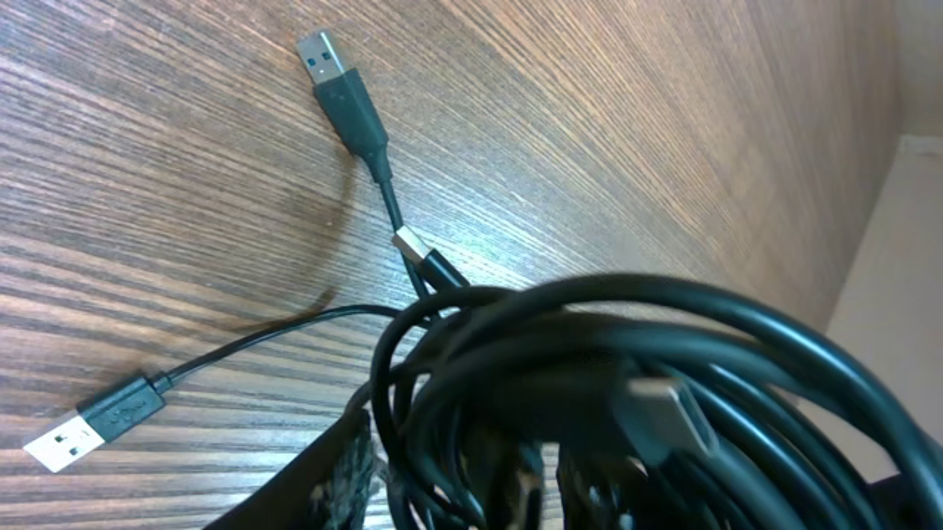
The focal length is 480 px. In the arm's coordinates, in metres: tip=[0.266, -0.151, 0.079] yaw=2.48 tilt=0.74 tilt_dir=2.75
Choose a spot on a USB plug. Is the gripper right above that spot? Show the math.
USB plug: pixel (115, 410)
Going straight down, the gripper lands at: (467, 435)
Offset right in the image ≈ -0.052 m
Offset up in the image ≈ -0.019 m, after correcting for the viewing angle (in raw pixels, the point is above the landing spot)
Image right, in the arm's axes = (cos(yaw), sin(yaw)) = (cos(2.48), sin(2.48)) = (-0.789, 0.614)
Image up, in the arm's axes = (-sin(yaw), cos(yaw)) = (-0.614, -0.789)
Move = offset right × image right + offset up × image up = -0.052 × (-0.789, 0.614) + (-0.019) × (-0.614, -0.789) = (0.053, -0.017) m
New position = tip + move = (0.266, -0.151) + (0.053, -0.017) = (0.319, -0.168) m
Length of the move = √(0.053² + (-0.017)²) = 0.056 m
Lined up (within 0.02 m)? 0.056 ≥ 0.02, so no
